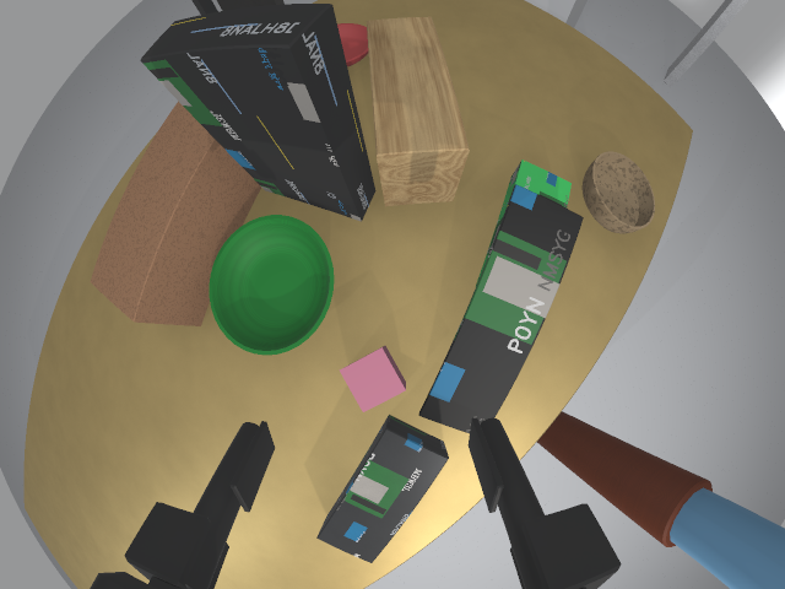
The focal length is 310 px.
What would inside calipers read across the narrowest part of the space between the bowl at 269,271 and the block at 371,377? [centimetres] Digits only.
3
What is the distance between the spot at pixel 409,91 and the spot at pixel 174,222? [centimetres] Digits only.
17
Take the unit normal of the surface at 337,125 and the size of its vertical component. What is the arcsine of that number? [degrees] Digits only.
0
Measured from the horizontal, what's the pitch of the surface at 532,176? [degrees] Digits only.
0
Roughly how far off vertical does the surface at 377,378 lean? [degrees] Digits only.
90
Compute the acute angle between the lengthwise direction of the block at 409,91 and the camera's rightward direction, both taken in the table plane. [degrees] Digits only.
85
